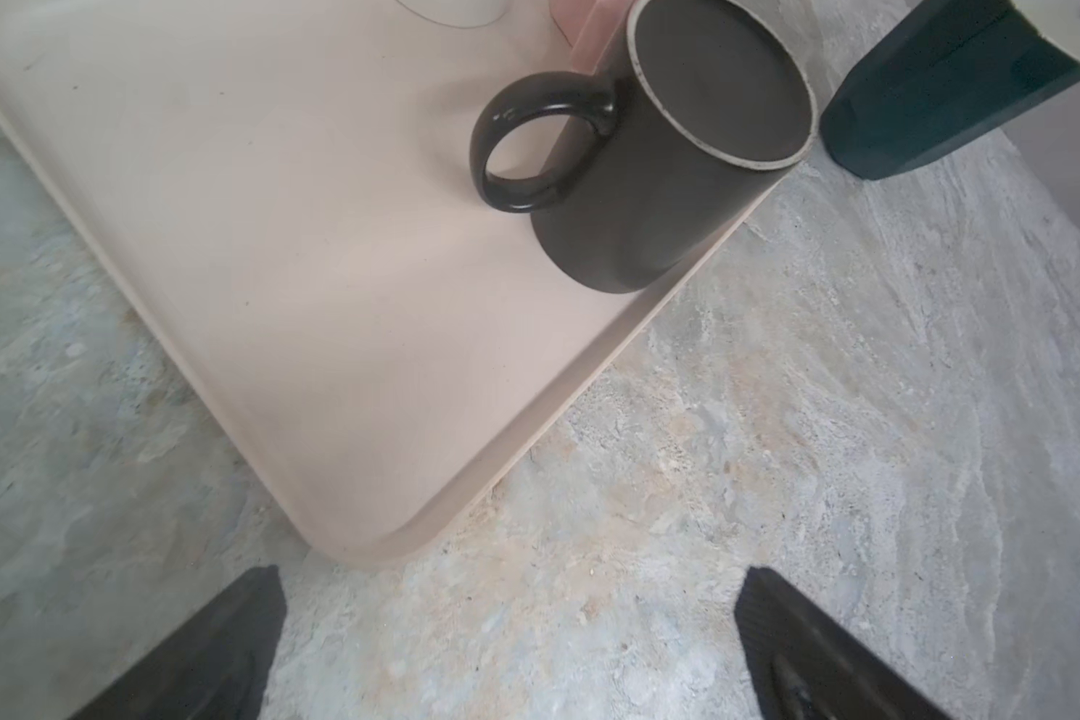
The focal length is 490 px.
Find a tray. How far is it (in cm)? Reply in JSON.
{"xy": [231, 108], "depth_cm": 21.5}
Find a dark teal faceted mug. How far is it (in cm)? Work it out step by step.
Pixel: (1000, 41)
Edges: (907, 15), (999, 124)
Apparent size = √((999 - 907)² + (124 - 15)²) = 143 px
Physical size ≈ 7.7 cm
Distance from the camera = focal length × physical size / apparent size = 490 × 7.7 / 143 = 26.4 cm
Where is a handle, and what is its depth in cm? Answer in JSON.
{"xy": [560, 93], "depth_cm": 17.2}
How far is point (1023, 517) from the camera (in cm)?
28.4
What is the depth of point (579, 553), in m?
0.200
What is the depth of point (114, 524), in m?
0.158
